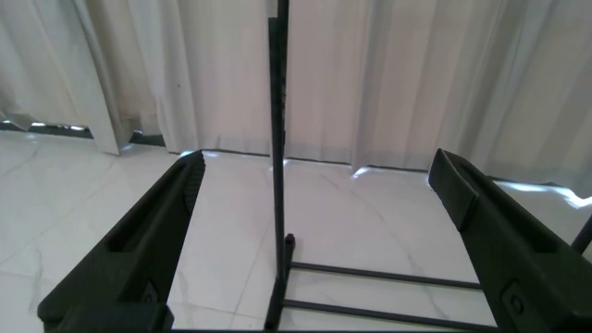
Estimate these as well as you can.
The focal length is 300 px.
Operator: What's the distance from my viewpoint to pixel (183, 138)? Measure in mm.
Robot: 1565 mm.
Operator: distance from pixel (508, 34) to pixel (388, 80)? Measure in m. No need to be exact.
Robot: 0.45 m.
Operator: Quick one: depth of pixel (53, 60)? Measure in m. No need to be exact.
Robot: 1.45 m.
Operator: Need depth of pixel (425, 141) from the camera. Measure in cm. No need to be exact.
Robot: 142 cm.
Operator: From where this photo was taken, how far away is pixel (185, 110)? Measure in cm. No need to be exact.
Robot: 150 cm.
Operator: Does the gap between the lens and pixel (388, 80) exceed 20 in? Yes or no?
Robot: Yes.
